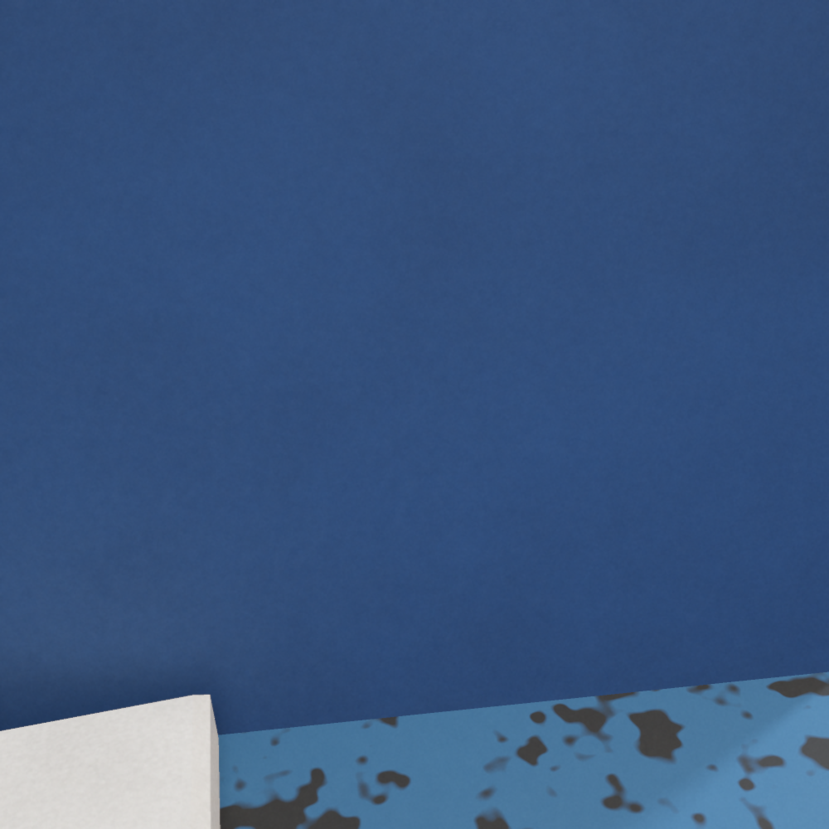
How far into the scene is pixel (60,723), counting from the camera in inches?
roughly 5.0 in

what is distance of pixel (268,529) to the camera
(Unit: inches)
roughly 5.0 in

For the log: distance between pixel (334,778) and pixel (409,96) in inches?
roughly 3.6 in

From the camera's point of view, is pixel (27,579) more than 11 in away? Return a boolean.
false

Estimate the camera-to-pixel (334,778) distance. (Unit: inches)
roughly 5.1 in

